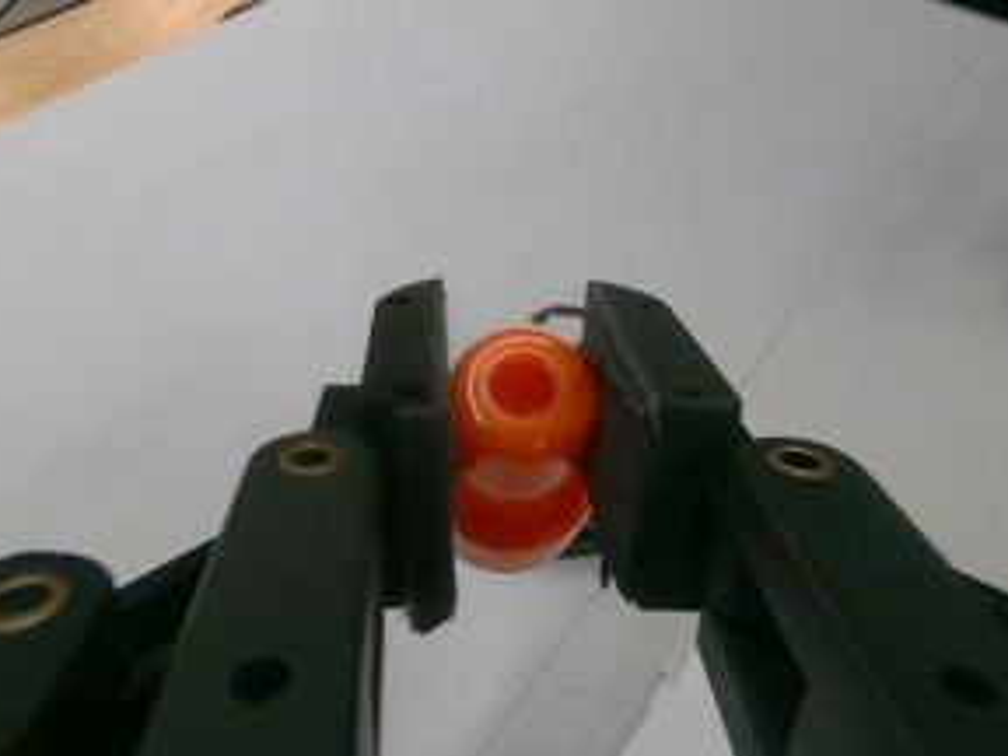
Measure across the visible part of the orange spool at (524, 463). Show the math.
True size ~ 3.3 cm
Endpoints: (521, 330), (528, 568)
Size in the image = sqrt((528 - 521)**2 + (568 - 330)**2) = 238 px
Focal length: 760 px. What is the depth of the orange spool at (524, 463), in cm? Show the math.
Depth = focal length * true size / size in the image = 760 * 3.3 / 238 = 10.5 cm
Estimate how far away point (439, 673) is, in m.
0.19
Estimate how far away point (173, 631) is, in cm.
7.4
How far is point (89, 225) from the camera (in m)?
0.28
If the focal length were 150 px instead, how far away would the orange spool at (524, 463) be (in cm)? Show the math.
Depth = focal length * true size / size in the image = 150 * 3.3 / 238 = 2.1 cm
